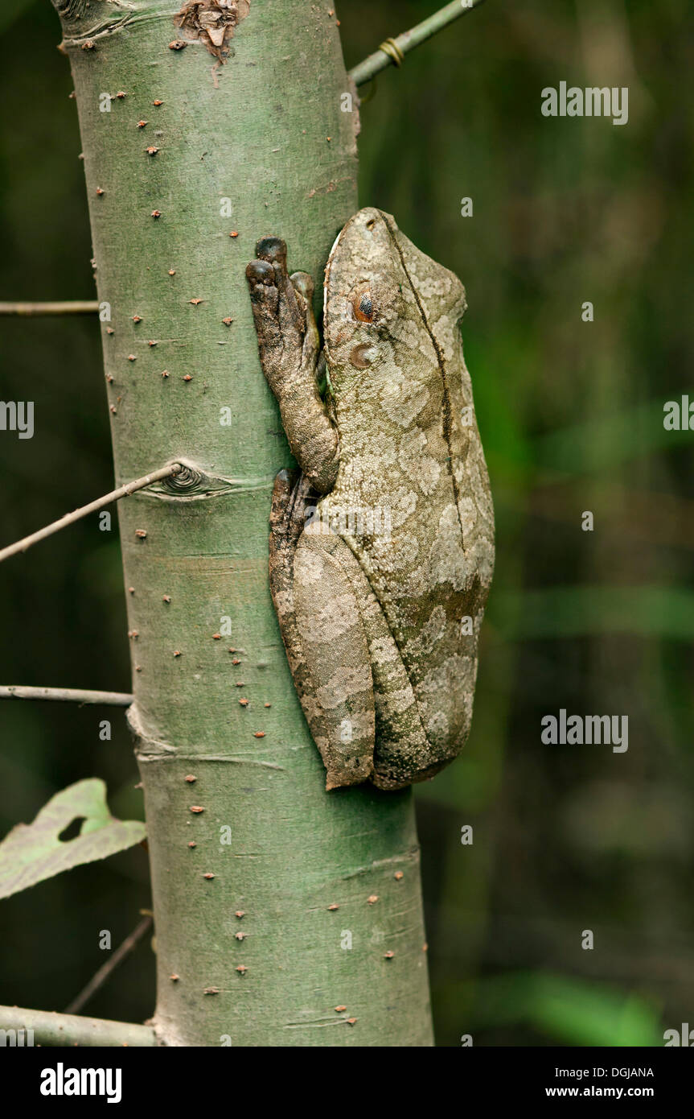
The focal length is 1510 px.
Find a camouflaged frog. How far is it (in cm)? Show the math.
Pixel: (375, 505)
Endpoints: (358, 214), (393, 786)
Size in the image = sqrt((393 - 358)^2 + (786 - 214)^2) = 573 px
Real size: about 7.7 cm
Depth = focal length * real size / size in the image = 1510 * 7.7 / 573 = 20.3 cm
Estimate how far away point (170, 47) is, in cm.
18.4
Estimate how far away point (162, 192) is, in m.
0.19
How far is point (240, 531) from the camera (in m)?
0.19
